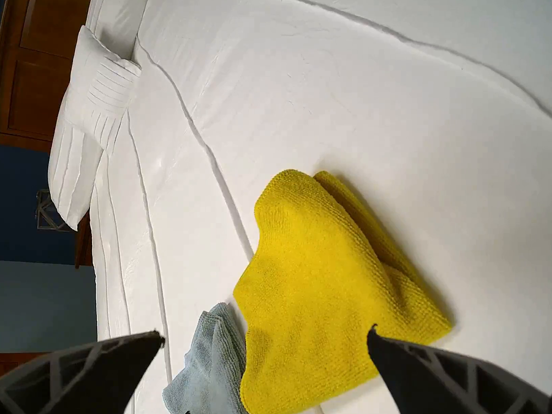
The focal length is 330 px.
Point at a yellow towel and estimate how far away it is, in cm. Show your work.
Pixel: (326, 275)
Opposite edges: (254, 209), (358, 384)
Apparent size = √((358 − 254)² + (384 − 209)²) = 204 px
Real size ≈ 13.0 cm
Distance from the camera = focal length × real size ÷ apparent size = 330 × 13.0 ÷ 204 = 21.0 cm
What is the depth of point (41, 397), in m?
0.071
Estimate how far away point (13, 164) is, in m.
1.918
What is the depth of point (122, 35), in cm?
105.1
